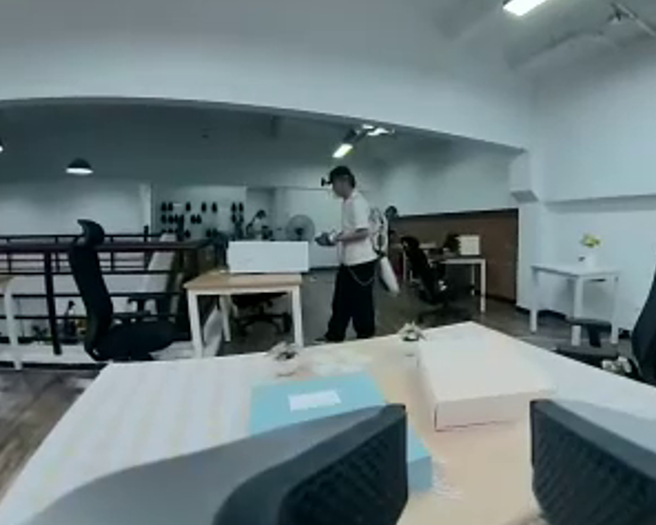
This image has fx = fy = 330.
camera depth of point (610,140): 2.20 meters
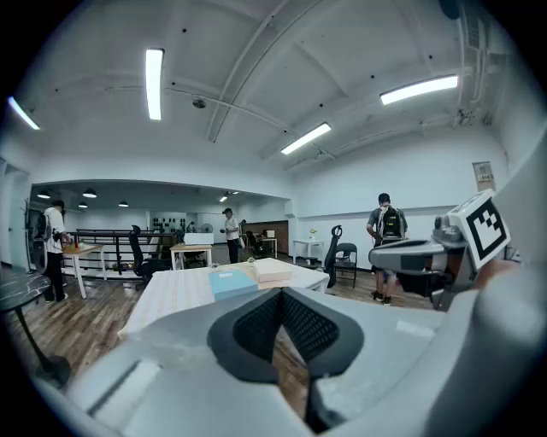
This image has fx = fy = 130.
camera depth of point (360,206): 2.64 meters
